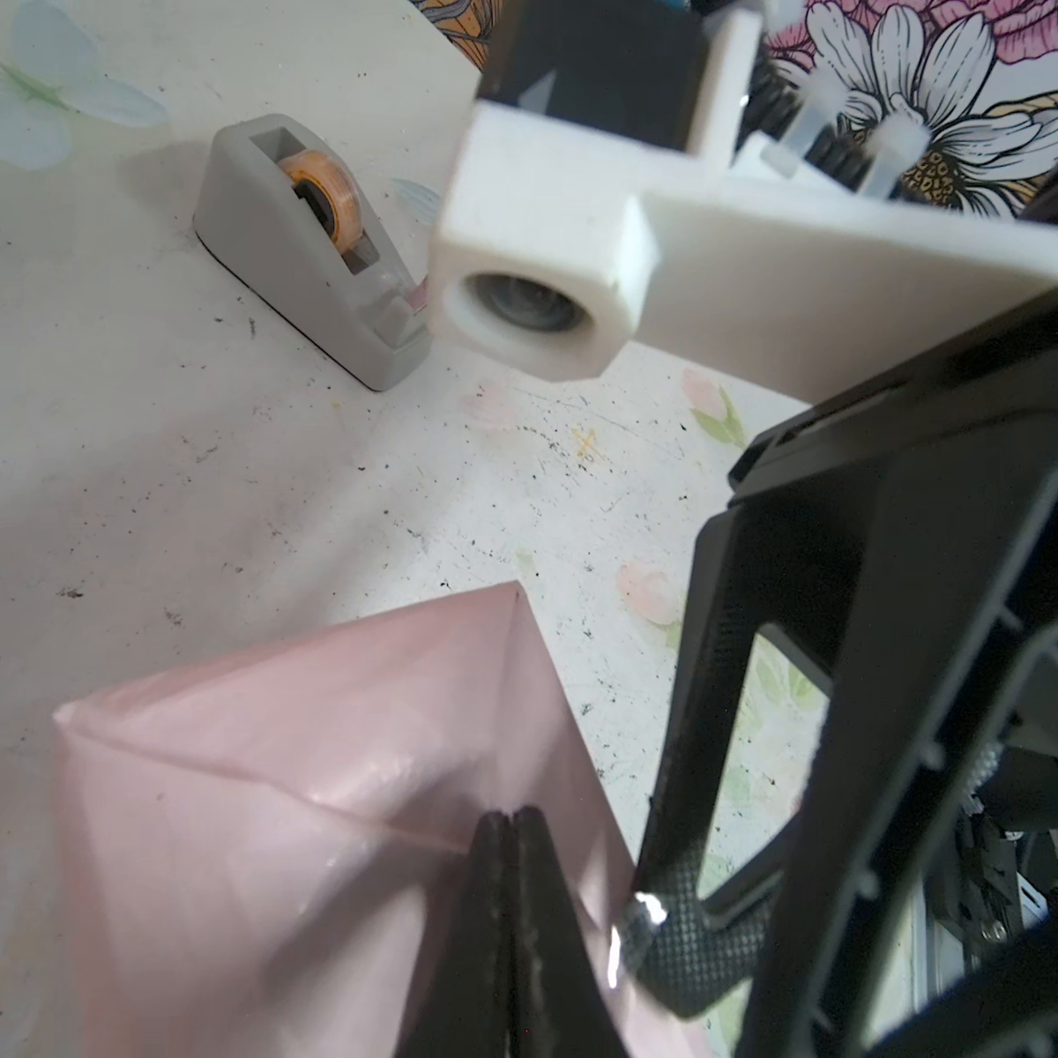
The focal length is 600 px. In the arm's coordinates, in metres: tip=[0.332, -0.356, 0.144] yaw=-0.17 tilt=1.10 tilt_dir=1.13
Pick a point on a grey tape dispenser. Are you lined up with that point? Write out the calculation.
Grey tape dispenser: pixel (313, 247)
Spot straight below the gripper: (319, 888)
Gap right in the image ~ -0.048 m
Gap up in the image ~ 0.227 m
Image right, in the arm's axes = (cos(yaw), sin(yaw)) = (cos(-0.17), sin(-0.17)) = (0.986, -0.169)
Image up, in the arm's axes = (-sin(yaw), cos(yaw)) = (0.169, 0.986)
Move = gap right * image right + gap up * image up = -0.048 * (0.986, -0.169) + 0.227 * (0.169, 0.986) = (-0.009, 0.232) m
New position = tip + move = (0.332, -0.356) + (-0.009, 0.232) = (0.323, -0.124) m
Distance to move = sqrt((-0.009)**2 + 0.232**2) = 0.232 m
Lined up (within 0.02 m)? 0.232 >= 0.02, so no
